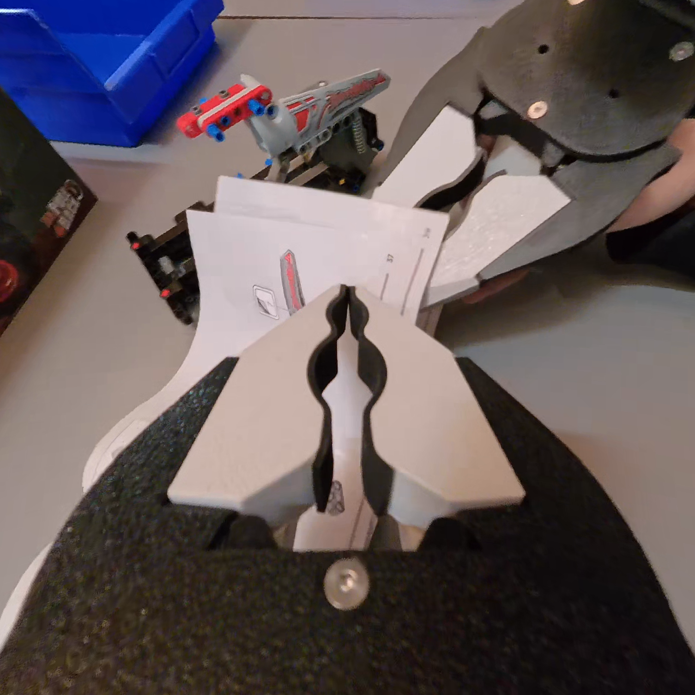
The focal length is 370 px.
est. distance the instruction booklet located at x=314, y=250 to the spot at x=600, y=25 - 128mm
est. distance the spot at x=39, y=213 to the half-built model located at x=319, y=120 - 201mm
est. distance the spot at x=463, y=98 to the spot at x=245, y=469 - 154mm
est. distance the spot at x=249, y=524 to the spot at x=523, y=315 - 199mm
nearest to cam (the spot at x=245, y=469|the instruction booklet located at x=314, y=250) - The spot at x=245, y=469
